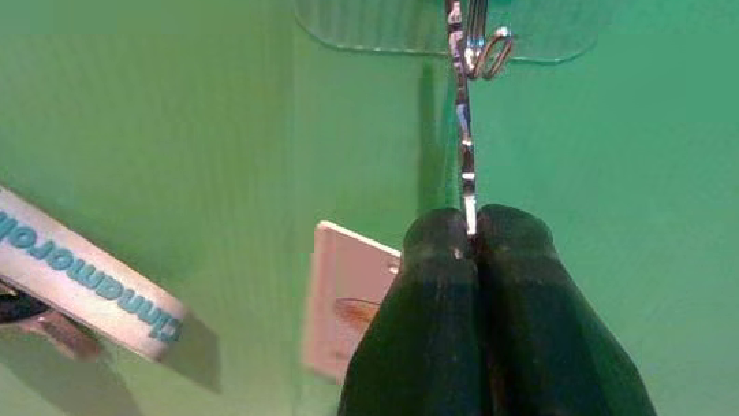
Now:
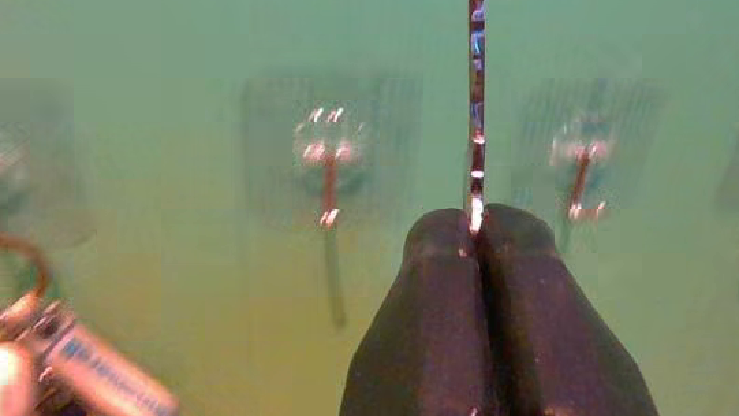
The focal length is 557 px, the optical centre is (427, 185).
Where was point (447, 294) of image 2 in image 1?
on the gripper
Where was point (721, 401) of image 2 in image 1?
out of view
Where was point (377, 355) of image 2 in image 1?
on the gripper
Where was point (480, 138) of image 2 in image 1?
moved
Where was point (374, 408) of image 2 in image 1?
on the gripper
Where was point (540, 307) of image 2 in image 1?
on the gripper
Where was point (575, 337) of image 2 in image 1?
on the gripper
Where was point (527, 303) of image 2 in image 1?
on the gripper
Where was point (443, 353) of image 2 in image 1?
on the gripper
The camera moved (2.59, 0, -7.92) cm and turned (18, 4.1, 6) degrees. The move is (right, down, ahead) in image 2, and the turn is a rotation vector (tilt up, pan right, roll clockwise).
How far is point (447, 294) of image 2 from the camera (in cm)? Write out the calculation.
Same point in image 1: it moves with the camera, so can't triangulate
Depth by eye ≈ 6.9 cm
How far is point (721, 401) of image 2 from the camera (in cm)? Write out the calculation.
Same point in image 1: out of view, so can't triangulate
Depth by eye ≈ 29.9 cm
